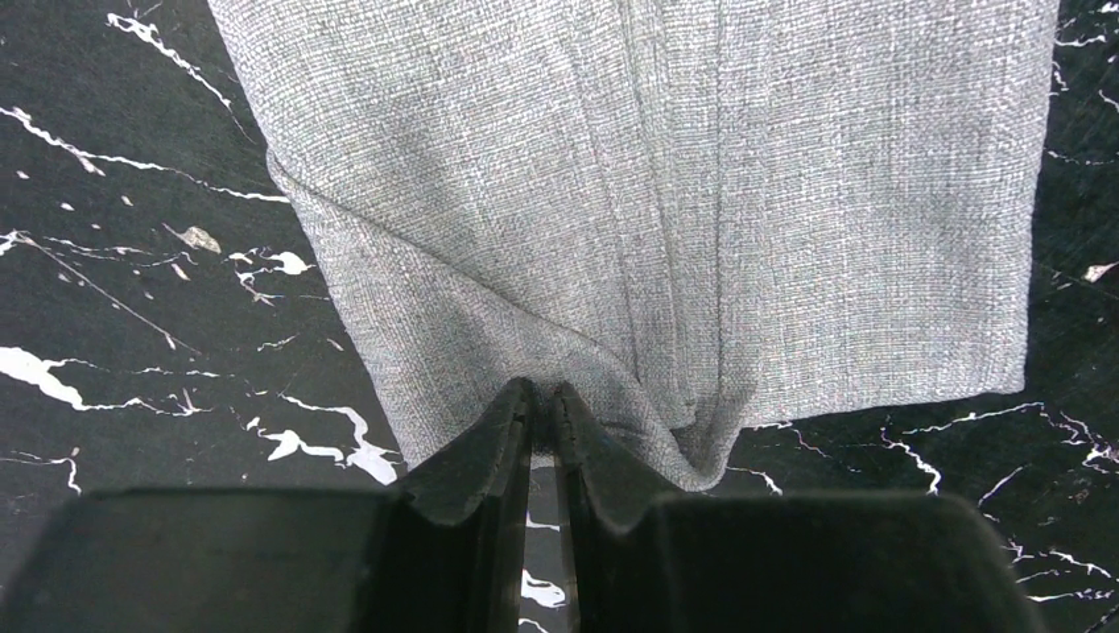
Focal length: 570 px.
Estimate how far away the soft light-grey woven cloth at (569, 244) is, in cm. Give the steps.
Actual size ≈ 15.4 cm
Opposite edges: (313, 244), (1029, 244)
Size in pixels = 1029 - 313 = 716 px
Distance from the camera = focal length * actual size / size in pixels = 570 * 15.4 / 716 = 12.3 cm
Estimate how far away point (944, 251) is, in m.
0.122
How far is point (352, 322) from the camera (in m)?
0.136
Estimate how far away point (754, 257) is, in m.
0.132
